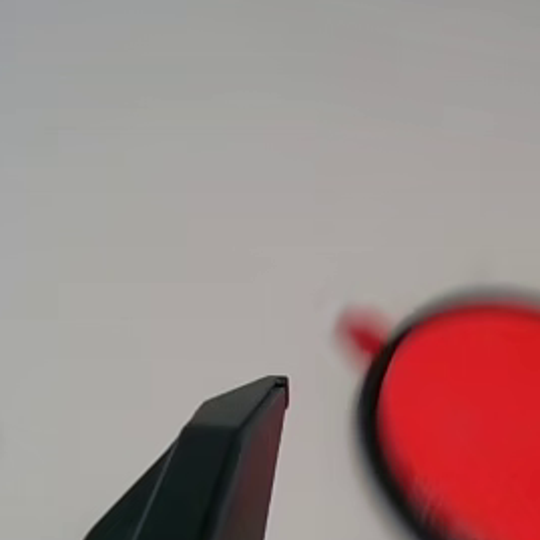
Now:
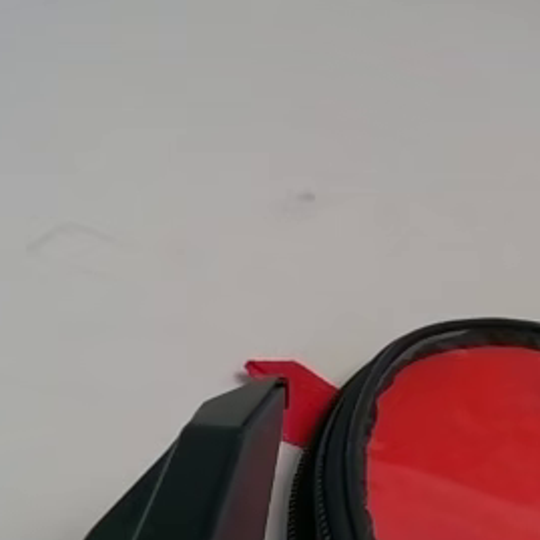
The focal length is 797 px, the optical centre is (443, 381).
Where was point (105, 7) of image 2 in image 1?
[287, 75]
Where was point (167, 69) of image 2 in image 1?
[323, 119]
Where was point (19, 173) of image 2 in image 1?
[229, 189]
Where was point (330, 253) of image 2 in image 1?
[414, 246]
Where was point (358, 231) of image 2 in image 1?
[436, 232]
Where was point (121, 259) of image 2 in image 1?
[283, 244]
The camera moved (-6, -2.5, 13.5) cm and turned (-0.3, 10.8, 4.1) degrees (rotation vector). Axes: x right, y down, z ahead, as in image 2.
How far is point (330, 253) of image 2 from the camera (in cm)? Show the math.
In image 1: (414, 246)
Lens distortion: small
Without the rotation = (414, 246) rotated by (0.3, -10.8, -4.1) degrees = (251, 246)
Parallax in x = 251 - 330 = -79 px
Pixels from centre = 251 - 443 = -192 px
Depth = (focal length × move right - pixels from centre × move ahead) / parallax = (797 × (-6) - (-192) × 13.5) / (-79) = (-4782 - (-2592)) / (-79) = -2190 / (-79) = 27.7 cm
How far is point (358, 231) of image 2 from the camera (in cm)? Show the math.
In image 1: (436, 232)
Lens distortion: small
Without the rotation = (436, 232) rotated by (0.3, -10.8, -4.1) degrees = (273, 231)
Parallax in x = 273 - 358 = -85 px
Pixels from centre = 273 - 443 = -170 px
Depth = (focal length × move right - pixels from centre × move ahead) / parallax = (797 × (-6) - (-170) × 13.5) / (-85) = (-4782 - (-2295)) / (-85) = -2487 / (-85) = 29.3 cm
